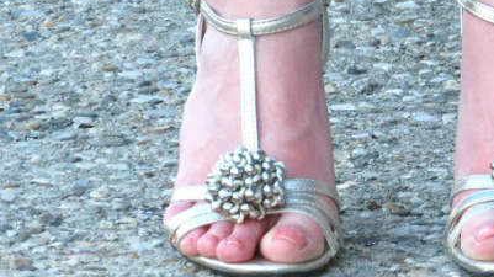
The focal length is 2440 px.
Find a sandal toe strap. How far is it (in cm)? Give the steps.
Pixel: (295, 203)
Opposite edges: (164, 222), (338, 204)
Apparent span = √((338 - 164)² + (222 - 204)²) = 175 px
Real span ≈ 9.2 cm
Distance = focal length · real span / apparent span = 2440 · 9.2 / 175 = 128.3 cm
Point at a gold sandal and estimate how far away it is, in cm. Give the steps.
Pixel: (250, 163)
Opposite edges: (245, 20), (260, 276)
Apparent span = √((260 - 245)² + (276 - 20)²) = 256 px
Real span ≈ 13.5 cm
Distance = focal length · real span / apparent span = 2440 · 13.5 / 256 = 128.7 cm
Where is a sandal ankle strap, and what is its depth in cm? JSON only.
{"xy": [249, 41], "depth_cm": 129.9}
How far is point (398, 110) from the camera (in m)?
1.460
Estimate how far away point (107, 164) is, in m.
1.389
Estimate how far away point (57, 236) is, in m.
1.312
